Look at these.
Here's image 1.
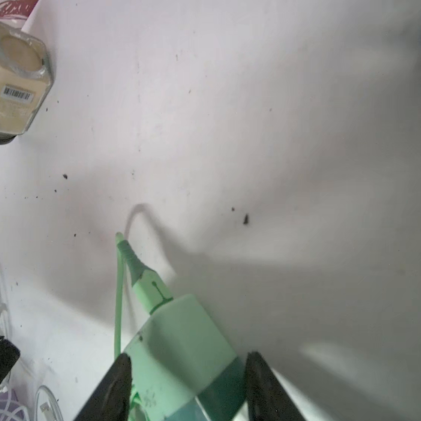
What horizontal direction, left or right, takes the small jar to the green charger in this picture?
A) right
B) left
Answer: A
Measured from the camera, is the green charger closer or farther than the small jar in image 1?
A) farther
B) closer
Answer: B
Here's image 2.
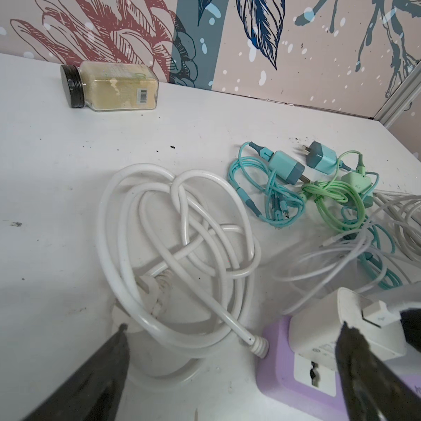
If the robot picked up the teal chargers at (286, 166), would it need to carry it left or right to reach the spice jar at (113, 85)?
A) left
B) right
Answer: A
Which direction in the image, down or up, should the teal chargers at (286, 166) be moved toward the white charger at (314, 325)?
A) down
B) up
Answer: A
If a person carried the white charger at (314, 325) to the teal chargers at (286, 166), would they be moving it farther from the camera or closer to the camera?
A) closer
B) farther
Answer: B
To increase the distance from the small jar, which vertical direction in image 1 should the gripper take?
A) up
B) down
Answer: B
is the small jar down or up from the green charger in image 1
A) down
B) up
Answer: B
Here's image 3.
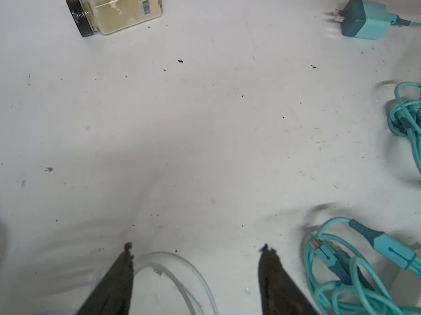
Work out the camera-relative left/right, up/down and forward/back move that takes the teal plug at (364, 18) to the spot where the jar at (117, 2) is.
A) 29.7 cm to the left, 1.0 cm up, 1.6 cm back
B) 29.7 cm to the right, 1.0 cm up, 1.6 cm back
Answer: A
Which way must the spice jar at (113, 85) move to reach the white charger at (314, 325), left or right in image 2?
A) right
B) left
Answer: A
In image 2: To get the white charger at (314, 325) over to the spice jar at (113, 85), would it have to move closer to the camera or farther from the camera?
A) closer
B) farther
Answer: B
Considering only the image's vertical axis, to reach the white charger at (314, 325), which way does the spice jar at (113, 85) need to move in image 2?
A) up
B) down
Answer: B
